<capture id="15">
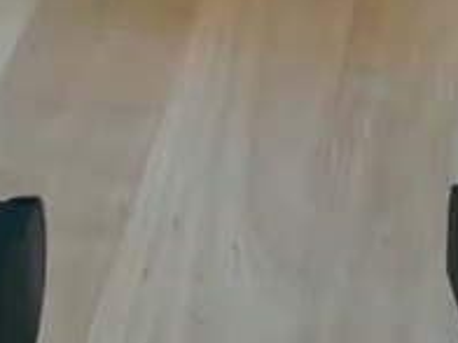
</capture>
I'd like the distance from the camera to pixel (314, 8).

23.3 cm or so.

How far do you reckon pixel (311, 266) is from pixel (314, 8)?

I'd say 8.5 cm.

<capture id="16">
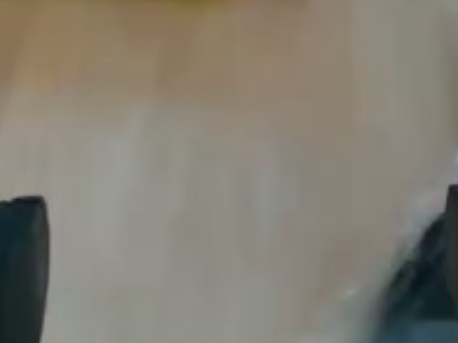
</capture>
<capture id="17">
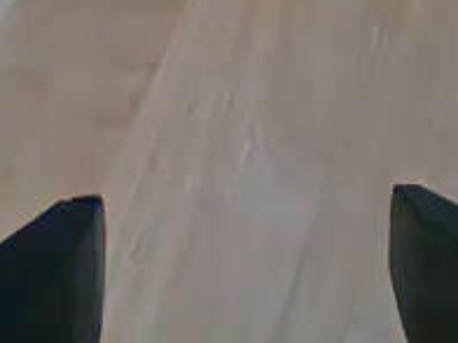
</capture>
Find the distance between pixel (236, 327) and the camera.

15.2 cm from the camera.

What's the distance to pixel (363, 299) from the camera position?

The depth is 15.1 cm.

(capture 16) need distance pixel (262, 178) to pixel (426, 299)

They're about 5.4 cm apart.

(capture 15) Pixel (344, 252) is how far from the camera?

19.5 cm, roughly.

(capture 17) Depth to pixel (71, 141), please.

I'd say 17.6 cm.

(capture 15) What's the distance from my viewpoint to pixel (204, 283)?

Looks like 18.7 cm.

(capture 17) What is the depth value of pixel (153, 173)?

16.9 cm from the camera.

